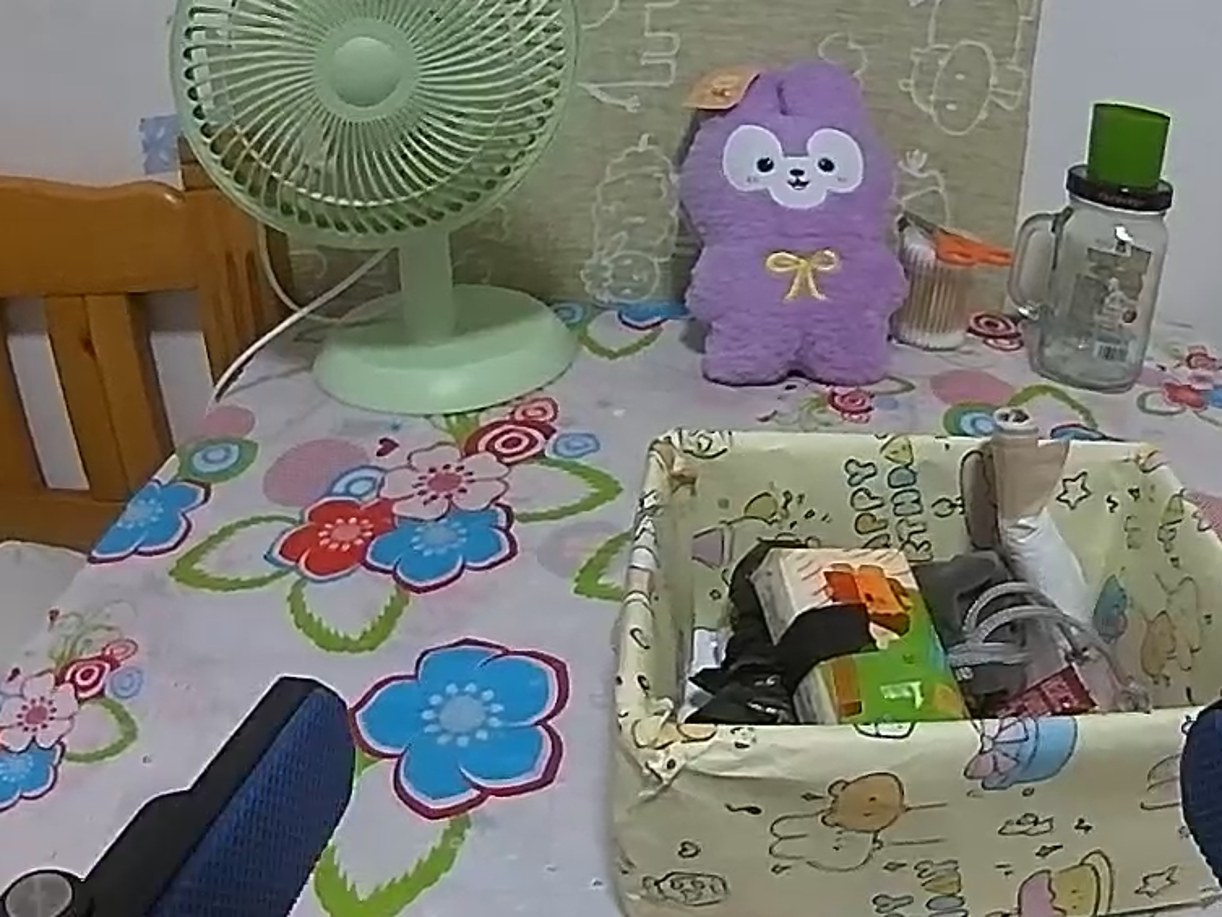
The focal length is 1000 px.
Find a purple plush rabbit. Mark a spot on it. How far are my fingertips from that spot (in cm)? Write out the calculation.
Where the fingertips would meet: pixel (759, 663), depth ≈ 13.1 cm
Purple plush rabbit: pixel (783, 179), depth ≈ 62.9 cm
Ahead = object depth - fingertip depth = 62.9 - 13.1 = 49.8 cm
Right of the fingertips ≈ 1.4 cm
Down from the fingertips ≈ -17.8 cm
Distance = √(ahead² + right² + down²) = √(49.8² + 1.4² + (-17.8)²) = 52.9 cm
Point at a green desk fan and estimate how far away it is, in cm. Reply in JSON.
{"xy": [377, 33], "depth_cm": 43.9}
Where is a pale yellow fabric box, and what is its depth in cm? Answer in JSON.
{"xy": [810, 831], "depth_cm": 24.3}
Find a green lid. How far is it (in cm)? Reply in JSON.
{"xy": [1125, 150], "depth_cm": 59.7}
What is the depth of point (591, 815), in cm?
32.4
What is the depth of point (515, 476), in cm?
52.4
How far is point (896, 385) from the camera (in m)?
0.65
